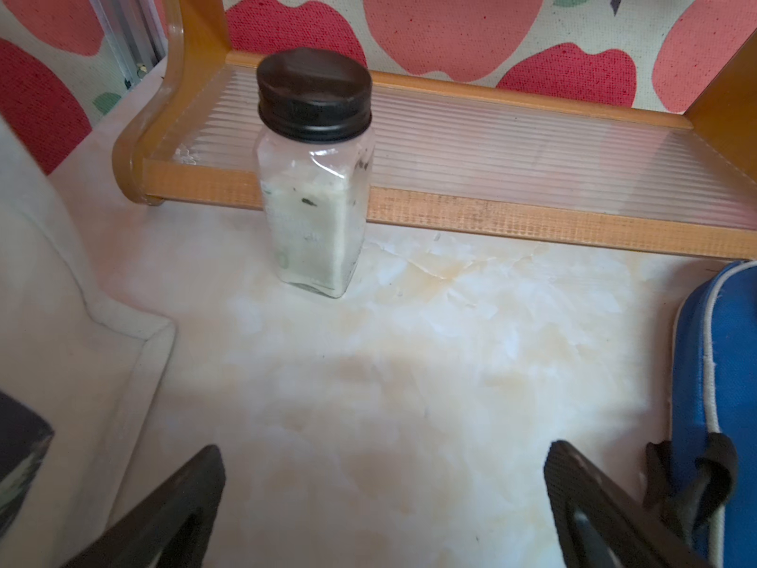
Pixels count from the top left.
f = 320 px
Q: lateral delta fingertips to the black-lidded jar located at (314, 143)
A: For the black-lidded jar located at (314, 143): 2.3 cm to the left.
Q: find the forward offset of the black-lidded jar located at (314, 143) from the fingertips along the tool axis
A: About 5.8 cm, forward only.
